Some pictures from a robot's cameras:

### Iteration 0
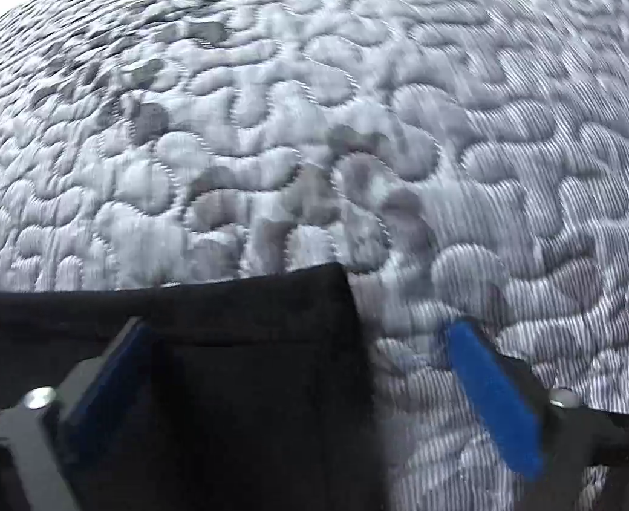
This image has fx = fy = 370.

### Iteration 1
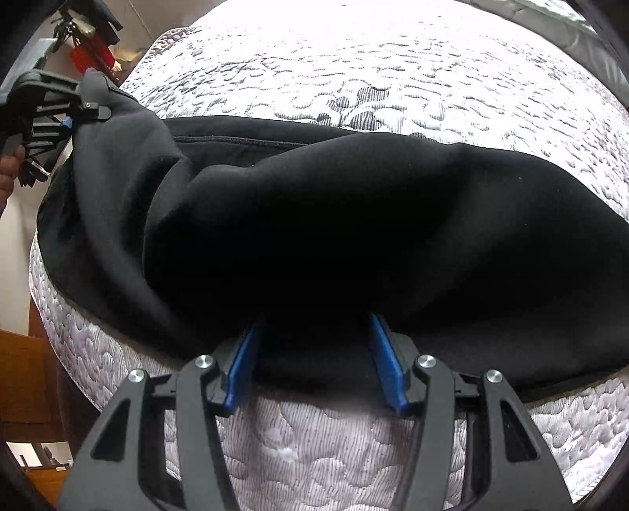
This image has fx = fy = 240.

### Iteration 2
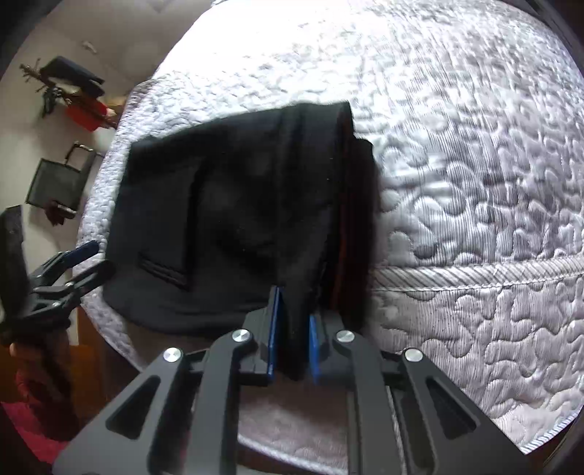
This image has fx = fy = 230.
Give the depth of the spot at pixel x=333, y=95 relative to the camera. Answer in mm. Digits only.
186
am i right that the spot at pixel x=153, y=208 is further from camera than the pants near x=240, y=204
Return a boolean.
True
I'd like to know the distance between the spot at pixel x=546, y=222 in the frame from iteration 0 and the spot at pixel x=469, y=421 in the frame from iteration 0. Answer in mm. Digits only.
69
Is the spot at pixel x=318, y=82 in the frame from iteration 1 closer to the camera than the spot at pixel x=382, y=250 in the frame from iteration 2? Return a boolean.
False
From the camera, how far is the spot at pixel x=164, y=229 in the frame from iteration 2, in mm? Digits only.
167
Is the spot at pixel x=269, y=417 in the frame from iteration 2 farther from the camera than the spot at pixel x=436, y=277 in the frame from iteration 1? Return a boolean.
True
